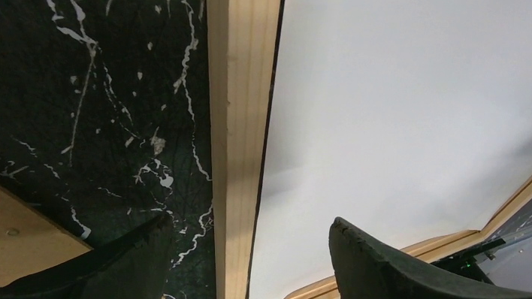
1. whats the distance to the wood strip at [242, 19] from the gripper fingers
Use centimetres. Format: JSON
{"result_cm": 9}
